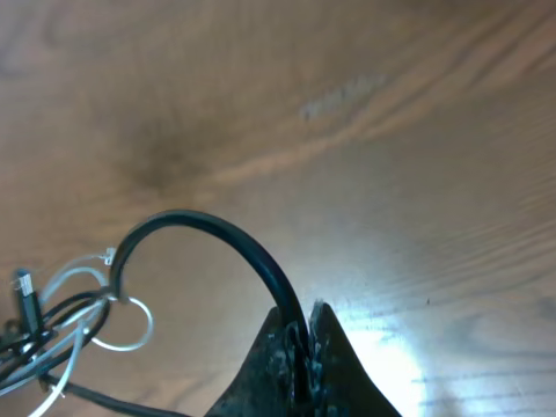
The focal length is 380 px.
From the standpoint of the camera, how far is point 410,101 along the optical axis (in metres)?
0.327

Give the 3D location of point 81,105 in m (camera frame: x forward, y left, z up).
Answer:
(0.437, 0.225, 0.118)

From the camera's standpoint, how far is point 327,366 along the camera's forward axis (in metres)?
0.066

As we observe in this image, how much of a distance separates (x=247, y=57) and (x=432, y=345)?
325mm

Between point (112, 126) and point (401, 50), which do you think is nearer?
point (401, 50)

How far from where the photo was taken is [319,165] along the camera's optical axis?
357mm

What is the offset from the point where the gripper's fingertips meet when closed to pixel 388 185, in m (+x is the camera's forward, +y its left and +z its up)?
(0.244, -0.098, 0.055)

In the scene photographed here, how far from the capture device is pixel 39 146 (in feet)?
1.511

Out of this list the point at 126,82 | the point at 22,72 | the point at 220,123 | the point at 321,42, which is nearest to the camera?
the point at 321,42

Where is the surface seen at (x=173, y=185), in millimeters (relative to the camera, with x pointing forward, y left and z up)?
(408, 112, 24)

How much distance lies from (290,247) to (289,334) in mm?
294

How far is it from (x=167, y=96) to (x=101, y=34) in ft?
0.364

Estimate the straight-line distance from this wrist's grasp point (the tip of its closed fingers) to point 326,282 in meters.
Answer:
0.275

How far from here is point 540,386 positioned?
1.025ft

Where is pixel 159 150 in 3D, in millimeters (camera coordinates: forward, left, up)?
(410, 127, 63)

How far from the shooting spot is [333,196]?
0.355 metres

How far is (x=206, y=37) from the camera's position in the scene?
1.255ft

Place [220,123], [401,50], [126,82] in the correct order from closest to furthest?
[401,50], [220,123], [126,82]

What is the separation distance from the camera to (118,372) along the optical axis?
45.2 centimetres

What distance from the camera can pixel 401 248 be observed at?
33.9 centimetres

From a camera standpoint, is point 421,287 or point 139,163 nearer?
point 421,287

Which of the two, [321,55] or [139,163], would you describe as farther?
[139,163]

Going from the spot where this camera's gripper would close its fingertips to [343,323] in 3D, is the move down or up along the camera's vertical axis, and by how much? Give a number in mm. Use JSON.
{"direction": "down", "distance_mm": 77}

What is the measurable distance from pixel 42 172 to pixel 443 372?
1.619 feet

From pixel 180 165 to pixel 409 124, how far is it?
23.4 centimetres

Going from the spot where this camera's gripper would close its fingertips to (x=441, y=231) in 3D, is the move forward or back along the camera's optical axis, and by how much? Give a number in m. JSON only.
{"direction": "forward", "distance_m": 0.233}

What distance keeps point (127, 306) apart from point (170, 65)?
273 millimetres
